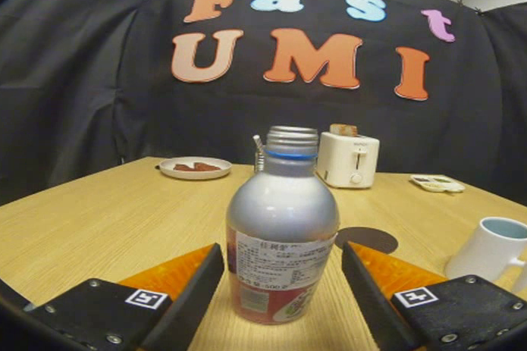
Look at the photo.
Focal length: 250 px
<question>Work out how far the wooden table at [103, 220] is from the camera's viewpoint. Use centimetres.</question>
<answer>30.7 centimetres.</answer>
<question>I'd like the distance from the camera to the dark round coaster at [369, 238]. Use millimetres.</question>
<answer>337 millimetres.</answer>
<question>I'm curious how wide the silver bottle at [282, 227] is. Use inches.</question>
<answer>2.6 inches.</answer>
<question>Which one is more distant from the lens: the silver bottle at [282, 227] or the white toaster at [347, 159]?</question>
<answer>The white toaster.</answer>
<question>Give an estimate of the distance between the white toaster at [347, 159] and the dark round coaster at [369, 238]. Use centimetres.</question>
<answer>28.8 centimetres.</answer>
